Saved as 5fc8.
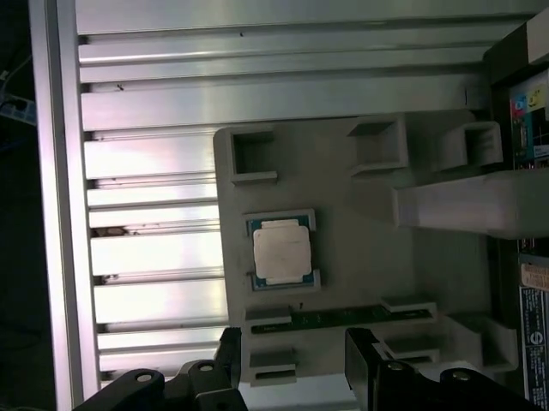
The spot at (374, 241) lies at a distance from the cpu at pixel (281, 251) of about seventy-eight millimetres.
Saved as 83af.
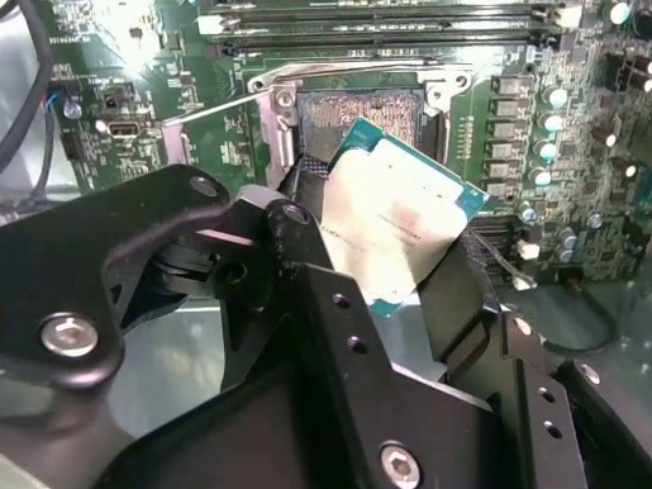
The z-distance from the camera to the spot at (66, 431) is sixty-three millimetres.
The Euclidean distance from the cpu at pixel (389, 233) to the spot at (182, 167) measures sixty-five millimetres.
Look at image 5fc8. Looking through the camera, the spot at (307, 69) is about two hundred eighty-one millimetres away.
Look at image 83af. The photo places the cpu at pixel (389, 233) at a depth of one hundred fifty millimetres.
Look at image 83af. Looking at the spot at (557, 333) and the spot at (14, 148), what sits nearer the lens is the spot at (14, 148).
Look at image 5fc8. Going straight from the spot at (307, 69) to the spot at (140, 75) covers one hundred thirty-eight millimetres.
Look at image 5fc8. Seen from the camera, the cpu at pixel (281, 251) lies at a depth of two hundred sixty millimetres.
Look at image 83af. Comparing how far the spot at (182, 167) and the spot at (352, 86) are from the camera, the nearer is the spot at (182, 167).
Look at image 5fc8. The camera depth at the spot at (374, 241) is two hundred seventy-seven millimetres.
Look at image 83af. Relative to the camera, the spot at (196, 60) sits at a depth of two hundred twenty-nine millimetres.
